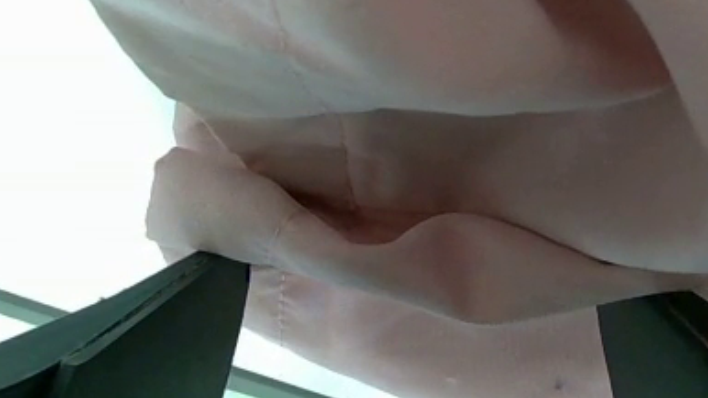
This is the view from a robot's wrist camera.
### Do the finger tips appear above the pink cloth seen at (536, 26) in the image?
no

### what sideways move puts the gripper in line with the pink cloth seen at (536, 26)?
right 0.017 metres

